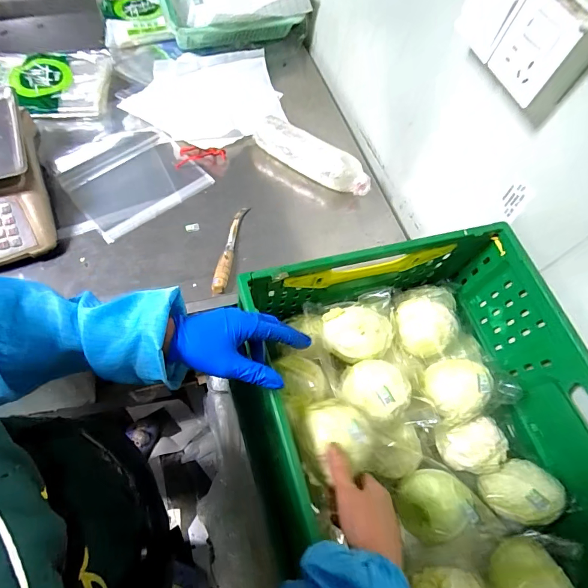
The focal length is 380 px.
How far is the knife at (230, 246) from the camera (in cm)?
70.2
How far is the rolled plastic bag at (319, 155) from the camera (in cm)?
77.3
